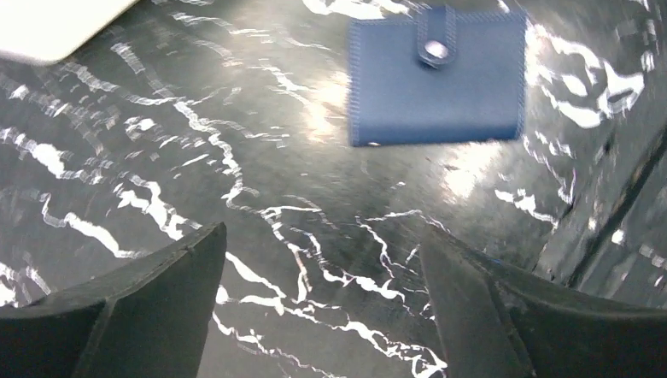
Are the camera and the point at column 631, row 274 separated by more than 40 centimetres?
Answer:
no
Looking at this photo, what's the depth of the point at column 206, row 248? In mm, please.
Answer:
125 millimetres
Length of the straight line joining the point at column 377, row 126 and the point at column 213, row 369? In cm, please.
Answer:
21.6 centimetres
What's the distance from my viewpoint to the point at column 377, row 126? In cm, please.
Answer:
22.9 centimetres
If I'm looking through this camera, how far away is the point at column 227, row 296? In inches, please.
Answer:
10.6 inches
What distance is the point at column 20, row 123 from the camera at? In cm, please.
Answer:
27.3 centimetres
